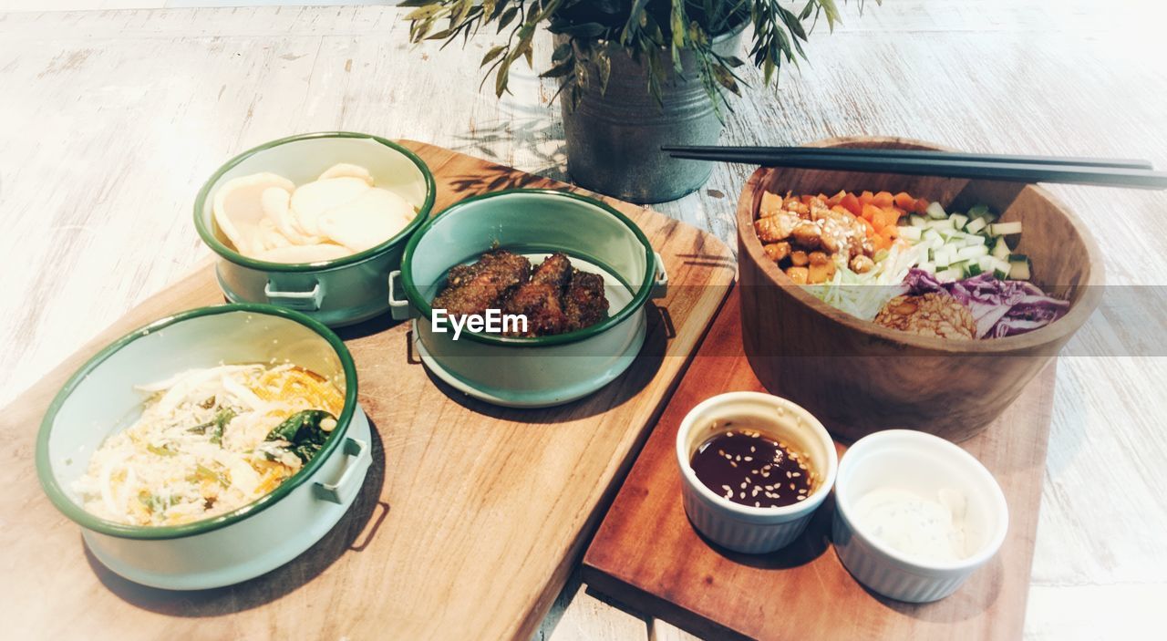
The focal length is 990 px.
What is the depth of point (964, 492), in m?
0.403
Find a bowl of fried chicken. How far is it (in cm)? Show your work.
Location: (528, 294)
Endpoints: (390, 302), (663, 287)
Size in the image = √((663 - 390)² + (302 - 287)²) = 273 px
Actual size ≈ 13.1 cm
Depth = focal length × actual size / size in the image = 990 × 13.1 / 273 = 47.5 cm
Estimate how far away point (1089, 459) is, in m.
0.475
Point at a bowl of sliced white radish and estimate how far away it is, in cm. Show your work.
Location: (314, 223)
Endpoints: (207, 244), (433, 198)
Size in the image = √((433 - 207)² + (244 - 198)²) = 231 px
Actual size ≈ 11.8 cm
Depth = focal length × actual size / size in the image = 990 × 11.8 / 231 = 50.6 cm
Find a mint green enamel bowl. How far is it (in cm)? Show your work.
Location: (244, 524)
Endpoints: (36, 470), (367, 424)
Size in the image = √((367 - 36)² + (470 - 424)²) = 334 px
Actual size ≈ 13.7 cm
Depth = focal length × actual size / size in the image = 990 × 13.7 / 334 = 40.6 cm
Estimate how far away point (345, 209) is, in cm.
51.3
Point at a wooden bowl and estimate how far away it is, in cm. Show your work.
Location: (895, 358)
Endpoints: (745, 331), (1099, 292)
Size in the image = √((1099 - 745)² + (331 - 292)²) = 356 px
Actual size ≈ 15.4 cm
Depth = focal length × actual size / size in the image = 990 × 15.4 / 356 = 42.8 cm
